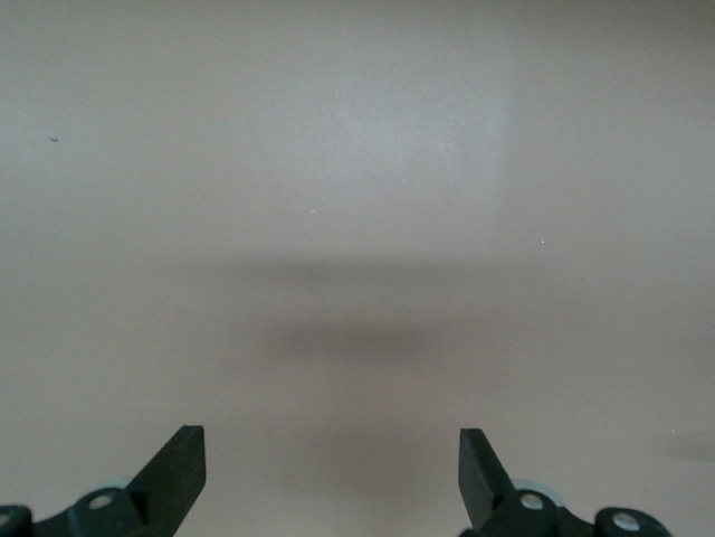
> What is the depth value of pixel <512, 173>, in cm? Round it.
50 centimetres
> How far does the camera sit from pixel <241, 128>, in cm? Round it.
50 centimetres
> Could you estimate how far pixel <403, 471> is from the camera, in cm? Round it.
57 centimetres
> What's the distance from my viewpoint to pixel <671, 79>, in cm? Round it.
48 centimetres
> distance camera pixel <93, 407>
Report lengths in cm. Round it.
57 centimetres
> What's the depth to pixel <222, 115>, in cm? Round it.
50 centimetres
